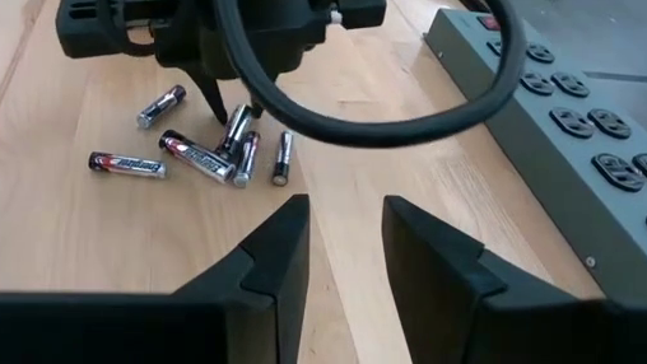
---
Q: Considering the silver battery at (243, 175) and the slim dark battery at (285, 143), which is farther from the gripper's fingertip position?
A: slim dark battery
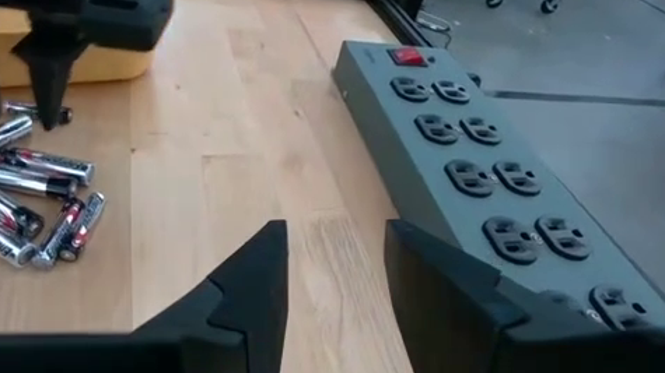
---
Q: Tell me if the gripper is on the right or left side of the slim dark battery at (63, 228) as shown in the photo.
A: right
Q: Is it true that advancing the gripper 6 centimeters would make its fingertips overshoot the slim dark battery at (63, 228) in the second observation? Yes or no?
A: no
